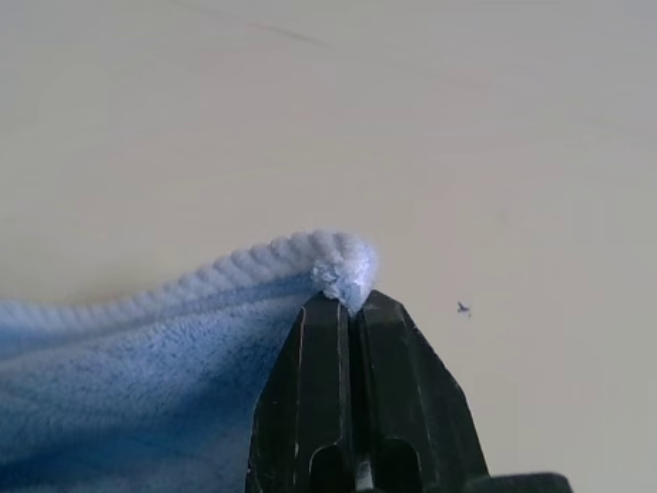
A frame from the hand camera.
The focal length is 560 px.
Operator: If I'm looking through this camera, how far away is pixel x=180, y=402 (centimetres)? Tell me briefly.
Robot: Somewhere near 14.6 centimetres.
Operator: What depth would a depth sensor at the camera report for pixel x=57, y=392 (centimetres)? Tell me briefly.
Robot: Around 14.3 centimetres.
Operator: 20 centimetres: is pixel x=338, y=342 farther than that from the camera?
Robot: No
Operator: Please compare pixel x=341, y=411 and pixel x=140, y=352 and say which is nearer to the camera. Tell me briefly.
Robot: Pretty sure it's pixel x=341, y=411.
Operator: how far away is pixel x=261, y=287 from the camera in this shot
(Unit: centimetres) Tell me briefly.
Robot: Looks like 13.7 centimetres.
Operator: Looking at this photo, what's the depth of pixel x=0, y=436 (centimetres)? Tell me briefly.
Robot: Estimated at 14.4 centimetres.
Operator: Using depth, how far is pixel x=341, y=411 from pixel x=57, y=392 (centimetres)? Tell me briefly.
Robot: Roughly 9.4 centimetres in a straight line.
